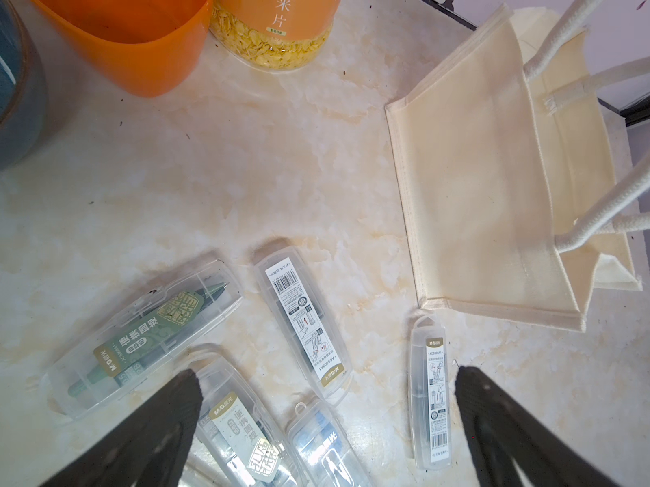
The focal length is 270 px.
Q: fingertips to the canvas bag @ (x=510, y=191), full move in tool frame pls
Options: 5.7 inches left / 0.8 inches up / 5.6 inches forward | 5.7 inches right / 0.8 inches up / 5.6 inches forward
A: 5.7 inches right / 0.8 inches up / 5.6 inches forward
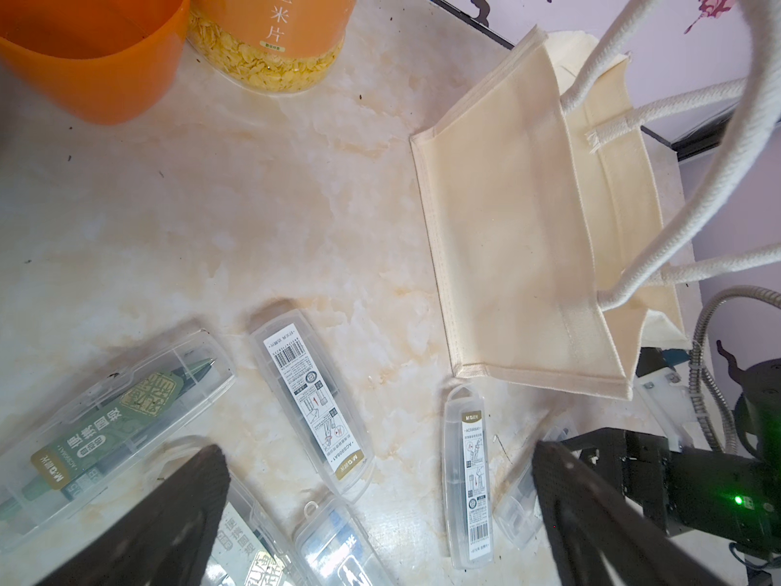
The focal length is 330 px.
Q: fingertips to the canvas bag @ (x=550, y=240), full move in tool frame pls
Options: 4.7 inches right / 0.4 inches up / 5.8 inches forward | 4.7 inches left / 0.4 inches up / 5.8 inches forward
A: 4.7 inches right / 0.4 inches up / 5.8 inches forward
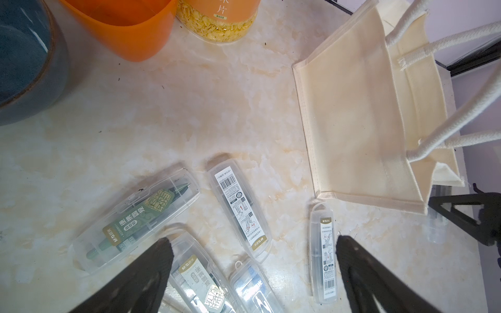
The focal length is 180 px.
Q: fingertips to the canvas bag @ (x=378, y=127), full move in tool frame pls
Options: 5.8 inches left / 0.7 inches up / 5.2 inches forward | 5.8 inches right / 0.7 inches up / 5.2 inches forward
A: 5.8 inches right / 0.7 inches up / 5.2 inches forward
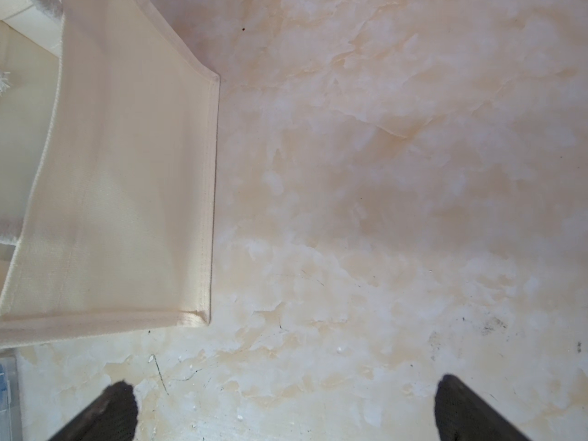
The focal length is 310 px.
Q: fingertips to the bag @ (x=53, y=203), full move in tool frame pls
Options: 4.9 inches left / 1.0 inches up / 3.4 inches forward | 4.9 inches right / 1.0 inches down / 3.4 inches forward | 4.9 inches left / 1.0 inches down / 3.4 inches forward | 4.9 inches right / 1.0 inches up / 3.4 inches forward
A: 4.9 inches left / 1.0 inches up / 3.4 inches forward
